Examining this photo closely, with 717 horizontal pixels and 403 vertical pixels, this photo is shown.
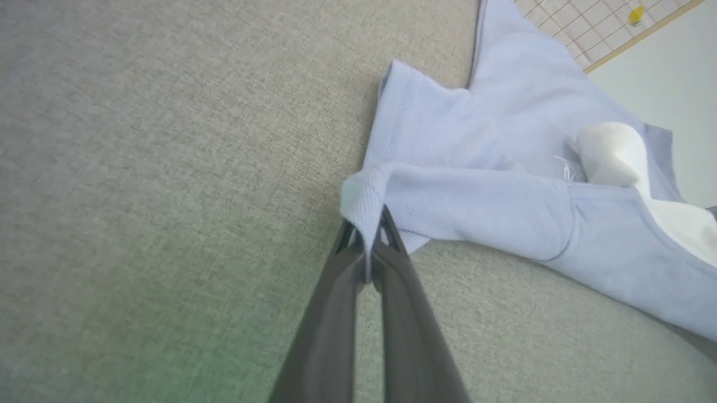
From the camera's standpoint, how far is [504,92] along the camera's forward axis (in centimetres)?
19.4

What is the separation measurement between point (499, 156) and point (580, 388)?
143 millimetres

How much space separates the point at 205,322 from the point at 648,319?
0.304m

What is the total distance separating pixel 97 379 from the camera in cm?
7.5

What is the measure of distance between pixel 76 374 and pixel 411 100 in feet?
0.546

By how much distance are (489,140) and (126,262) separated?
18.2 centimetres

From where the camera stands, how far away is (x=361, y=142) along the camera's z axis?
13.3 cm

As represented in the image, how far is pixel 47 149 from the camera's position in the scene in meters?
0.084

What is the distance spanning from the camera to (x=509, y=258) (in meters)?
0.157

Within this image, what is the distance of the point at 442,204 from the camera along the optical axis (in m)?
0.130

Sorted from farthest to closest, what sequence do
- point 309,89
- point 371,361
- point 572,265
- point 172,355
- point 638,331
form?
point 638,331 > point 572,265 > point 309,89 > point 371,361 > point 172,355

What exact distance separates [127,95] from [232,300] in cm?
8.4

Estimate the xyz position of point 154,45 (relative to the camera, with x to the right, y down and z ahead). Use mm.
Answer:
(-81, -59, 109)

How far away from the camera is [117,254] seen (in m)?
0.085

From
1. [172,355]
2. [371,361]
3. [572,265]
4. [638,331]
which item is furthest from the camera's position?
[638,331]

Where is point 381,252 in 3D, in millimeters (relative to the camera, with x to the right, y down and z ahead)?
(8, 18, 82)

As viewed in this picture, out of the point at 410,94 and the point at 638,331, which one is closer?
the point at 410,94

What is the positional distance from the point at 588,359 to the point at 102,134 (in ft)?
0.879

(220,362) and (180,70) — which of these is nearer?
(220,362)

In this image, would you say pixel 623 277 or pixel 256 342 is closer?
pixel 256 342

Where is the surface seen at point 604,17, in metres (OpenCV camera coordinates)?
(0.583, -0.409, 0.612)

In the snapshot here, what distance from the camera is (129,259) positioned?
0.280 feet

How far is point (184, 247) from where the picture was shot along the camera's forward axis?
0.302 ft
